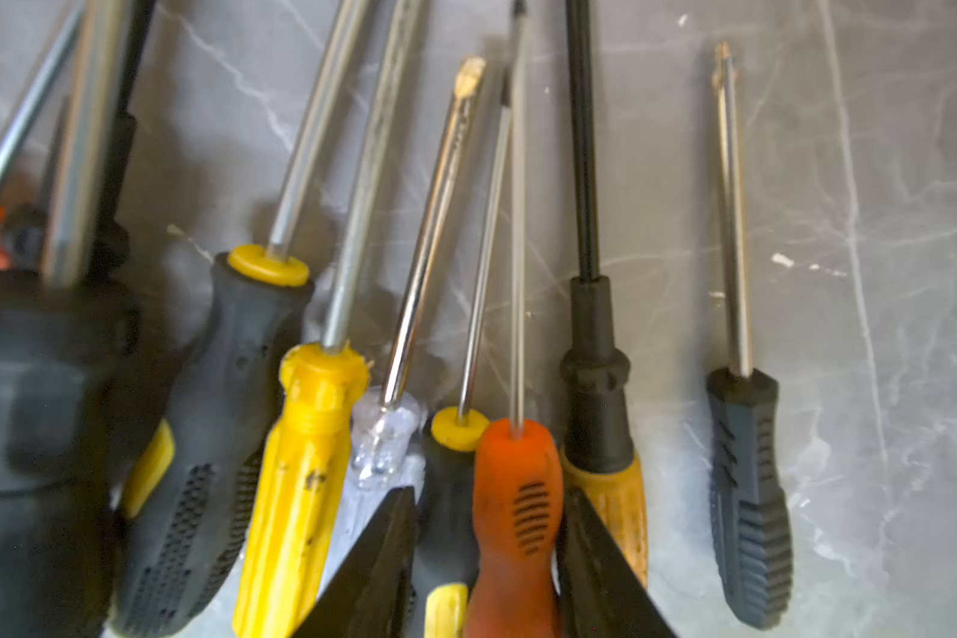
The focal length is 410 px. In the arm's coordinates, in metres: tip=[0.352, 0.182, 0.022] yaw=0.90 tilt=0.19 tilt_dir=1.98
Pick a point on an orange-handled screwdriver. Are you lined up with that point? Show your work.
Orange-handled screwdriver: at (520, 510)
Spot straight below the gripper: (475, 509)
Offset right in the picture: about 0.008 m
Offset up in the picture: about 0.013 m
Picture right, in the arm's axes = (cos(yaw), sin(yaw)) = (cos(0.90), sin(0.90)) = (0.622, 0.783)
Picture up, in the arm's axes = (-sin(yaw), cos(yaw)) = (-0.783, 0.622)
Move = offset right * picture right + offset up * picture up = 0.008 * (0.622, 0.783) + 0.013 * (-0.783, 0.622) = (-0.005, 0.014) m
Target = tip + move = (0.352, 0.182) + (-0.005, 0.014) = (0.347, 0.196) m
Length of the move = sqrt((-0.005)^2 + 0.014^2) = 0.015 m
Lined up (within 0.02 m)? 0.015 < 0.02, so yes
